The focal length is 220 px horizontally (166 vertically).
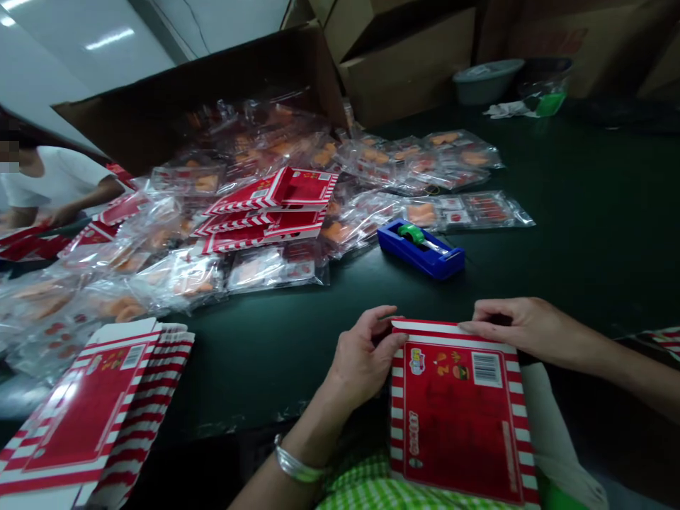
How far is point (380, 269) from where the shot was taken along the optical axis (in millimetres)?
439

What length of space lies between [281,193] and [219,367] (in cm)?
44.2

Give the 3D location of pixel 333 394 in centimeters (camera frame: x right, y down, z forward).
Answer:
(-0.7, 18.0, 21.9)

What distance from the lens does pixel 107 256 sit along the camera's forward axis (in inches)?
22.49

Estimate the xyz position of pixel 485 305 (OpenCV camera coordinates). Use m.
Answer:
(0.161, 0.074, 0.256)

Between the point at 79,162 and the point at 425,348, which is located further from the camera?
the point at 79,162

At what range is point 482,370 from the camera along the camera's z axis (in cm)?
24.9

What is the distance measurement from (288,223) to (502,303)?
1.266ft

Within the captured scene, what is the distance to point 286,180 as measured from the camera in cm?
46.0

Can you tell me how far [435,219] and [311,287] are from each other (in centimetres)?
31.4

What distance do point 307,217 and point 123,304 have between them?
45.9 centimetres

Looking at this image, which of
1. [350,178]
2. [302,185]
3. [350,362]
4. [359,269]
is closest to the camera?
[350,362]

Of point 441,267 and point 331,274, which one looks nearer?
point 441,267

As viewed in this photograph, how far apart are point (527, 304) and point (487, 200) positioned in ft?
1.15

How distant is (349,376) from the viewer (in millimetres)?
225

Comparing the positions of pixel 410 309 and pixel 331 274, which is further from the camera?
pixel 331 274

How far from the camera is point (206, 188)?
0.60m

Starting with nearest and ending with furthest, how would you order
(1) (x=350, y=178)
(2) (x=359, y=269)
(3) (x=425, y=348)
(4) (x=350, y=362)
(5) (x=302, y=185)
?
(4) (x=350, y=362) < (3) (x=425, y=348) < (2) (x=359, y=269) < (5) (x=302, y=185) < (1) (x=350, y=178)

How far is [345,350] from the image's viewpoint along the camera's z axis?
0.24m

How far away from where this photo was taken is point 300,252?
1.504 ft

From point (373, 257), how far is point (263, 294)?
24.4cm

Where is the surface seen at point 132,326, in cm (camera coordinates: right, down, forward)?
(-37.0, 16.8, 38.4)

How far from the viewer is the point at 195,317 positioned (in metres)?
0.44
